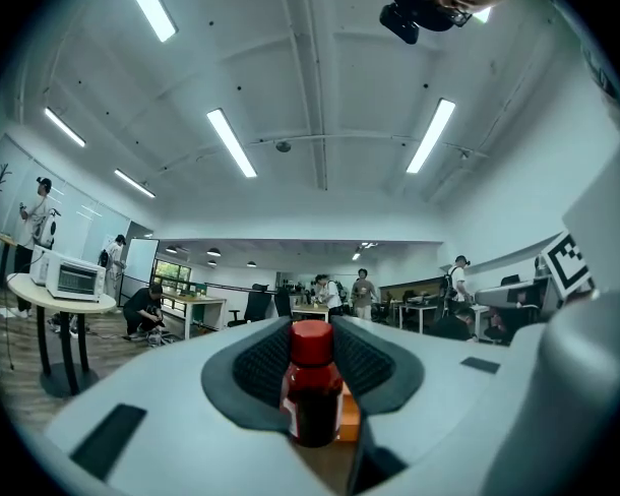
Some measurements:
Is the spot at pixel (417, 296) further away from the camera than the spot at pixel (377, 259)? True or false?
False.

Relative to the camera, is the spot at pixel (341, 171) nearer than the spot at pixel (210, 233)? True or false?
True.

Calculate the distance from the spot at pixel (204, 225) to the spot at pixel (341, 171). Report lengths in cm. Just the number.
371

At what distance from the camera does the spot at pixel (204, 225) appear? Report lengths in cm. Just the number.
366

